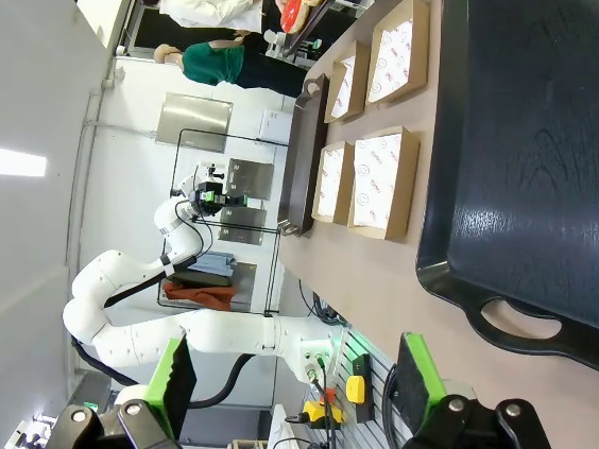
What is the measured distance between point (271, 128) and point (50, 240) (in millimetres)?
2715

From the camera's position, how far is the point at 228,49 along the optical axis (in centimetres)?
268.7

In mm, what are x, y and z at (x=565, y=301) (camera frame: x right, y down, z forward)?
(190, 53, 225)

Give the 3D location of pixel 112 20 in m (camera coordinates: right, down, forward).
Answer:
(-2.180, -2.429, 3.720)

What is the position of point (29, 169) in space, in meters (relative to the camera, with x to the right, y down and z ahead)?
(-2.218, -0.475, 2.604)

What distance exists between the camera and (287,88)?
296.6cm

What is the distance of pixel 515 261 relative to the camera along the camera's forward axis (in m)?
0.283

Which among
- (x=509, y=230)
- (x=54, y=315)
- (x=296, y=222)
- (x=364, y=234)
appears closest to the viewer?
(x=509, y=230)

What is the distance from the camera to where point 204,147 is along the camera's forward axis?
14.061 ft

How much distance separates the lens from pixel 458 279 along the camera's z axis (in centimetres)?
35.0

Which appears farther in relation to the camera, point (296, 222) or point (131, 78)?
point (131, 78)

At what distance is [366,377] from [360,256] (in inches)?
13.52

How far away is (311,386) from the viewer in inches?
37.57

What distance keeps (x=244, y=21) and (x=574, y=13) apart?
237.1 cm

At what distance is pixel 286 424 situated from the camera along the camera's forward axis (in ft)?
3.486

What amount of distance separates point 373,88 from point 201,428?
4830mm

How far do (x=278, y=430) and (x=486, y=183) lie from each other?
3.519 feet

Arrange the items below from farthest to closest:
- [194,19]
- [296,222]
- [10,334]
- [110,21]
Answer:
[110,21]
[10,334]
[194,19]
[296,222]

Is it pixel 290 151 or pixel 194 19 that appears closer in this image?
pixel 290 151

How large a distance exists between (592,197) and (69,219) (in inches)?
172.65

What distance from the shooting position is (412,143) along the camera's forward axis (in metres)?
0.467

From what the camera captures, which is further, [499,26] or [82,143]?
[82,143]

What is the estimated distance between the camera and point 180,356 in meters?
0.120
